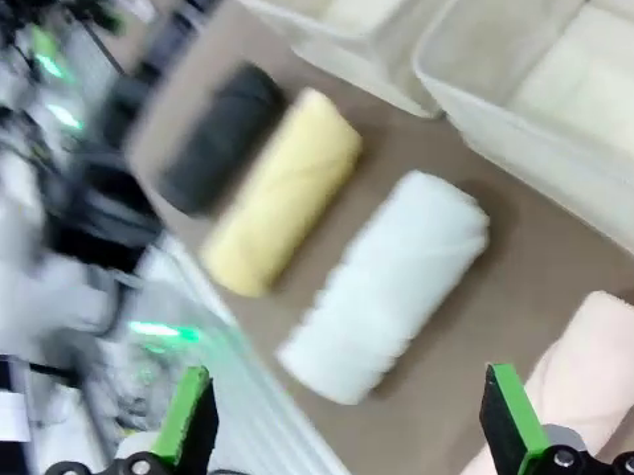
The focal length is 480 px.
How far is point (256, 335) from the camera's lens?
1.795ft

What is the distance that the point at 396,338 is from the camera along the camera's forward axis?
0.388m

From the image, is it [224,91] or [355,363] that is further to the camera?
[224,91]

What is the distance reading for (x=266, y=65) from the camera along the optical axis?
2.239ft

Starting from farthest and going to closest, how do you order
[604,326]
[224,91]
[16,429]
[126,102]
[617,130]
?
[126,102] → [16,429] → [224,91] → [617,130] → [604,326]

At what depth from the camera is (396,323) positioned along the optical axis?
1.258 feet

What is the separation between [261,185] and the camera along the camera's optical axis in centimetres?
50.0

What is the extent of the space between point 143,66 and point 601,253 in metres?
1.710

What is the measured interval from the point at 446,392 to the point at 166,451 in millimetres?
336

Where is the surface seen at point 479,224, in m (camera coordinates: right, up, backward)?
(0.130, 0.011, -0.369)

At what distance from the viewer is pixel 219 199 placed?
65.6cm

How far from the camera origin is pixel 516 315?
36.8 cm

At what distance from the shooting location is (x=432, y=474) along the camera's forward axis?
37.3 cm

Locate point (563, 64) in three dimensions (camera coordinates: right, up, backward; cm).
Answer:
(22.9, 16.7, -39.2)

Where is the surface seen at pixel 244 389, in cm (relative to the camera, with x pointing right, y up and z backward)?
(-12.0, -24.4, -74.2)

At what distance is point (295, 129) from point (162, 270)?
58.6 cm

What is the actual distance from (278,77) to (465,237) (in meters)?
0.406

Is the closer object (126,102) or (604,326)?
(604,326)

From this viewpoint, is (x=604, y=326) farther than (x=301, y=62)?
No

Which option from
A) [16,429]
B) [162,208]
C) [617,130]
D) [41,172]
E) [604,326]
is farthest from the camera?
[41,172]

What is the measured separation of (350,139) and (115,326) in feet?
1.887

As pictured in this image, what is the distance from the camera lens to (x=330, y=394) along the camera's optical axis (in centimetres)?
40.1

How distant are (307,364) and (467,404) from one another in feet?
0.463
